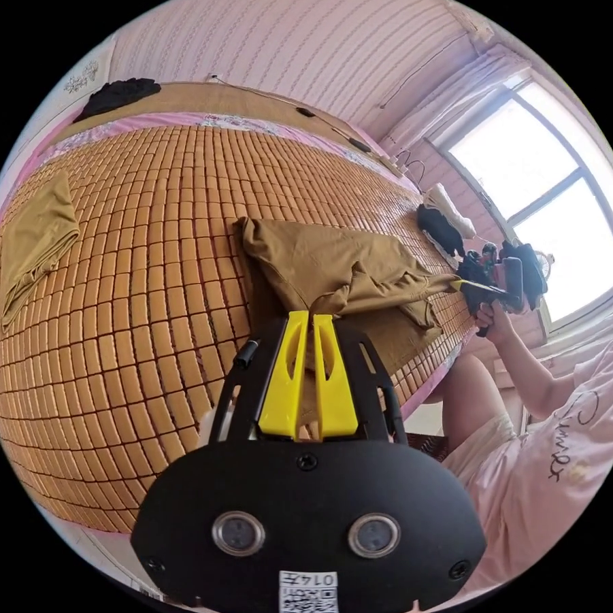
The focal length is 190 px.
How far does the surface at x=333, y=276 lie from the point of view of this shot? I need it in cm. I'd say 32.6 centimeters.
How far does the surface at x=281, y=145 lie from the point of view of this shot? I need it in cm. I'd say 47.9 centimeters.
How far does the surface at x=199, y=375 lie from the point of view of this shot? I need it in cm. I'd say 18.8 centimeters.
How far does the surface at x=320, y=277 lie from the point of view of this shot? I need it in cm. I'd say 31.4 centimeters.
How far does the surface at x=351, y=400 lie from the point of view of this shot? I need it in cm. I'd say 6.7 centimeters.
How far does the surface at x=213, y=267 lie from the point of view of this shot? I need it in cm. I'd say 24.5 centimeters.
